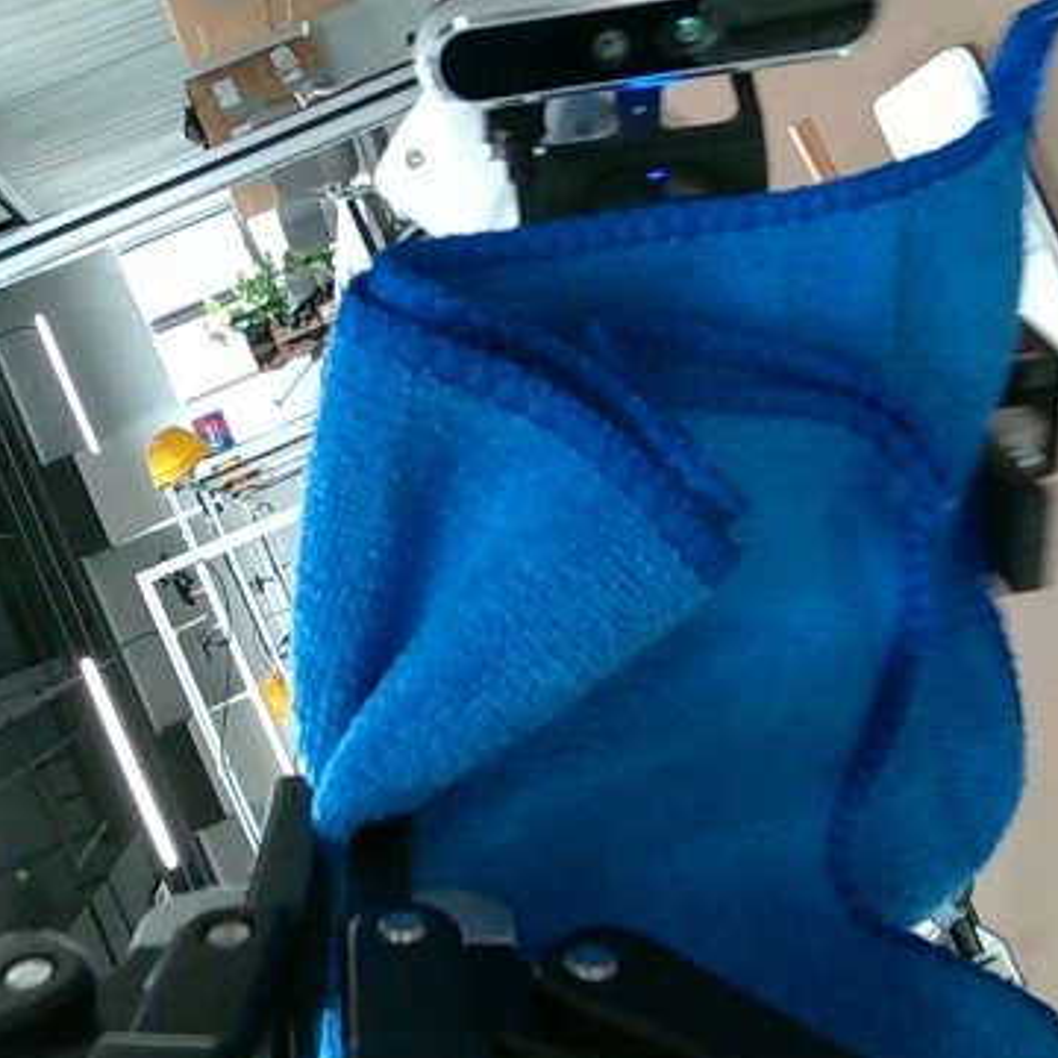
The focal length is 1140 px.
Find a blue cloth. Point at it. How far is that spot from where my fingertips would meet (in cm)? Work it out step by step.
Where the fingertips would meet: at (344, 839), depth ≈ 16.4 cm
Blue cloth: at (650, 624), depth ≈ 13.5 cm
Ahead = object depth − fingertip depth = 13.5 − 16.4 = -2.9 cm
Right of the fingertips ≈ 3.8 cm
Down from the fingertips ≈ -3.6 cm
Distance = √(ahead² + right² + down²) = √((-2.9)² + 3.8² + (-3.6)²) = 6.0 cm
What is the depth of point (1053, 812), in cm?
100.2
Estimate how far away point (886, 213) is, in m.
0.146
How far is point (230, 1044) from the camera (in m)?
0.094
